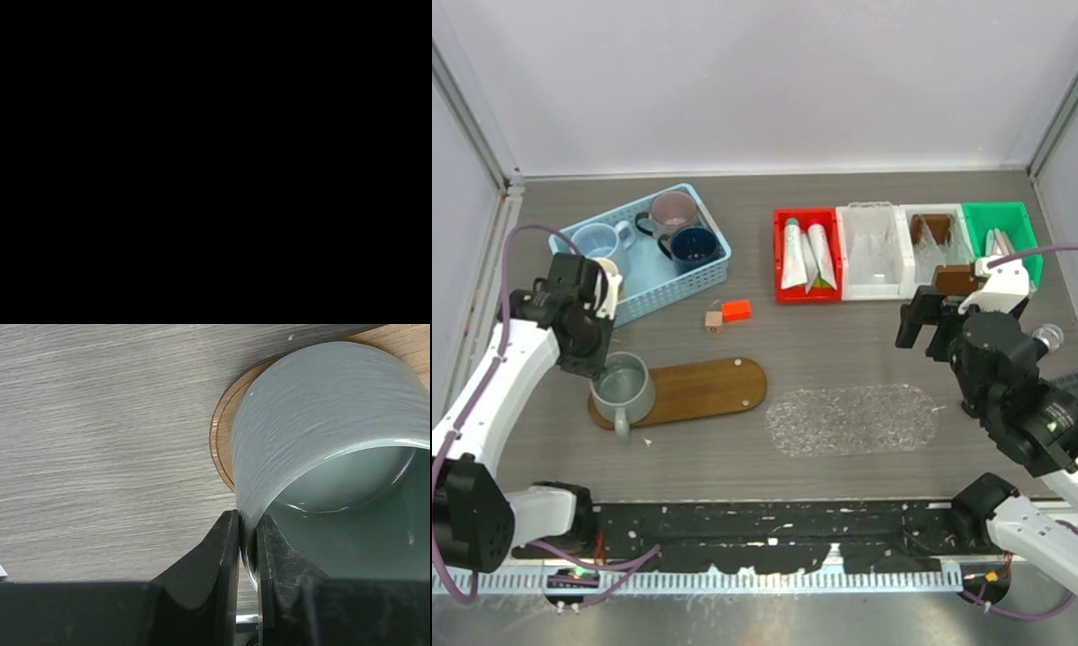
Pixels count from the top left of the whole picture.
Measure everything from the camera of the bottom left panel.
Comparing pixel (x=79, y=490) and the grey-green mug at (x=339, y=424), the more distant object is pixel (x=79, y=490).
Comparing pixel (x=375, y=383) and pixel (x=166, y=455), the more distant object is pixel (x=166, y=455).
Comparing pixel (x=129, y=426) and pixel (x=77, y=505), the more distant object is pixel (x=77, y=505).
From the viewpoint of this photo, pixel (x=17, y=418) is two hundred sixty-three millimetres away.
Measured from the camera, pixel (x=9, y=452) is two hundred eighty millimetres away.
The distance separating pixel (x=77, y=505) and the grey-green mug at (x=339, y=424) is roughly two hundred thirty-two millimetres.
